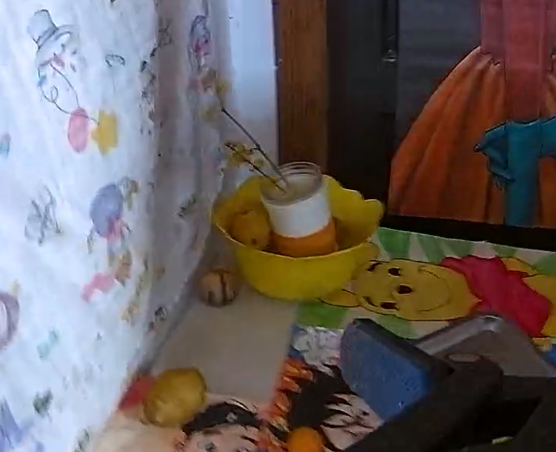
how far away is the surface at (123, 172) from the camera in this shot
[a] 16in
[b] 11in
a
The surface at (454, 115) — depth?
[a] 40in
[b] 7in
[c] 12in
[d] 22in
a
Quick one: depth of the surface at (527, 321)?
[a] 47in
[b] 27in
b
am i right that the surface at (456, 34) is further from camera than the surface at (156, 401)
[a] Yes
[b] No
a
